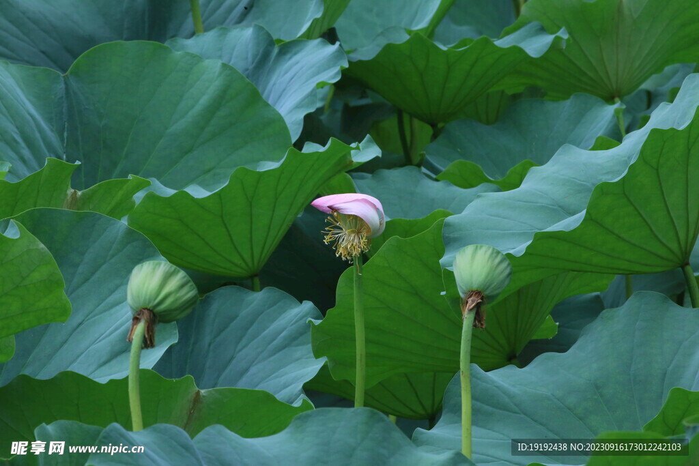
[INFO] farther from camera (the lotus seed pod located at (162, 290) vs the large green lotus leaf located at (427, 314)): the large green lotus leaf
